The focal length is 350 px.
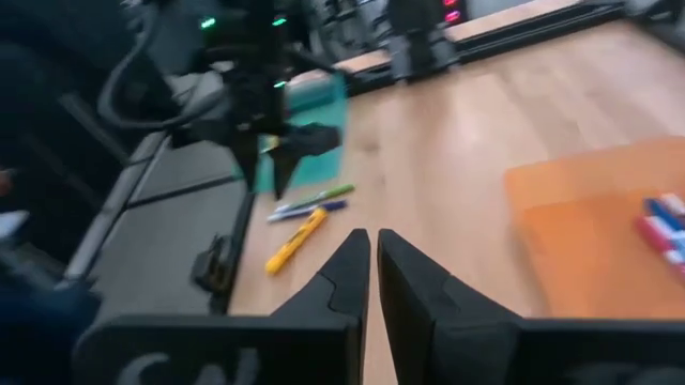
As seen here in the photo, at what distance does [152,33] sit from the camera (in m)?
0.29

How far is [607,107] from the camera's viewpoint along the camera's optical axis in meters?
0.51

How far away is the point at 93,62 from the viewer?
9.290 feet

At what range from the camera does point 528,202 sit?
0.43 m

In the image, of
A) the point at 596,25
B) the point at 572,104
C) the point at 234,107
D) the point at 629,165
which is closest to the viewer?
the point at 234,107

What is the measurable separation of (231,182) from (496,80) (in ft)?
6.21

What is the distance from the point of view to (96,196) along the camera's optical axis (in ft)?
8.15

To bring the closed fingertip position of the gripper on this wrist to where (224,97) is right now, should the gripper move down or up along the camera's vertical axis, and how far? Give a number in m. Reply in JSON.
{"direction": "up", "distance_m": 0.111}

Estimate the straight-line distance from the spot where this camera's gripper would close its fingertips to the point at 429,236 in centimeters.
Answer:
36.6

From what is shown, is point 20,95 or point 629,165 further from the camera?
point 20,95

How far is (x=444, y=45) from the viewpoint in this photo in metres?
0.71

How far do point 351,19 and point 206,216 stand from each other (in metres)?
2.14

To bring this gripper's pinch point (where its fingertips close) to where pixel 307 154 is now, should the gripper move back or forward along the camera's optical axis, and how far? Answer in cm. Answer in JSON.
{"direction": "forward", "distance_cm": 24.1}

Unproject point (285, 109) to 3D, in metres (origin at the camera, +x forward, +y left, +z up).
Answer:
(0.374, 0.063, 0.091)

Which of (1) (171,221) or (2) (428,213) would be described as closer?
(2) (428,213)

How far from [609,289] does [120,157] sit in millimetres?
3246

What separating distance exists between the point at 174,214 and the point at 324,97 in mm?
1807

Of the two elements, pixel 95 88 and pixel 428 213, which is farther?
pixel 95 88

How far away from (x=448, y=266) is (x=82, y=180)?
2780 mm

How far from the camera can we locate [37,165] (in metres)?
2.14

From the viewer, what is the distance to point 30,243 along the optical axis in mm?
1954

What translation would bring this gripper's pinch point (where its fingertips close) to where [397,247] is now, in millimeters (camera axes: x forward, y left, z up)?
(-19, -3, 5)

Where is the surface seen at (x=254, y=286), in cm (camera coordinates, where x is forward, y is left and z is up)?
(50.0, 12.8, -13.1)

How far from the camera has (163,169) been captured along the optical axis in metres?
2.69

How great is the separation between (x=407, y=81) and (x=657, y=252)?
51.8 cm

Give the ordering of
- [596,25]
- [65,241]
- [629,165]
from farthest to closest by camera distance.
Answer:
1. [65,241]
2. [596,25]
3. [629,165]

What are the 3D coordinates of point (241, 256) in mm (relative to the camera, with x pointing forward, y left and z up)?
(550, 161, -97)
